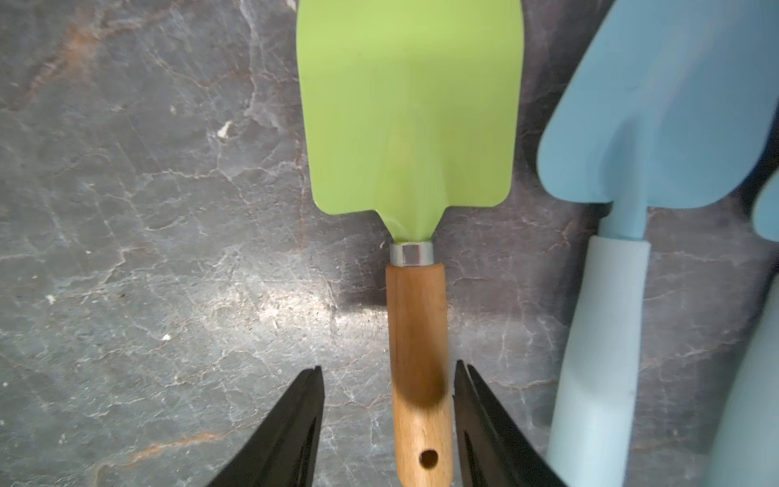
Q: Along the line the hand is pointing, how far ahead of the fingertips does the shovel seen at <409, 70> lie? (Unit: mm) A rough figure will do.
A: roughly 40 mm
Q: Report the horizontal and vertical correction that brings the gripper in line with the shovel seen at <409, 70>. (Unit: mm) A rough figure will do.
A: 7 mm right, then 93 mm up
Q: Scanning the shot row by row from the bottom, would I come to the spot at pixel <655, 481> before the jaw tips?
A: yes
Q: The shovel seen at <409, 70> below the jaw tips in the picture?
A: no
